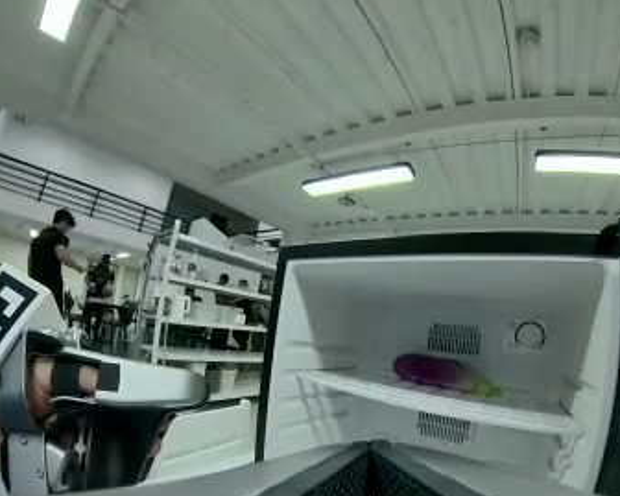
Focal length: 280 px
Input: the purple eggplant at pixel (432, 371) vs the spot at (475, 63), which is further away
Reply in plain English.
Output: It would be the spot at (475, 63).
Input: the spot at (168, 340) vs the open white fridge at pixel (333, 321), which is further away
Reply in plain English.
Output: It would be the spot at (168, 340).
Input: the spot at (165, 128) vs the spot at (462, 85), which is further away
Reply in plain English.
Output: It would be the spot at (165, 128).
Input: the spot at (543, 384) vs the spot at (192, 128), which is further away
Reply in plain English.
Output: It would be the spot at (192, 128).
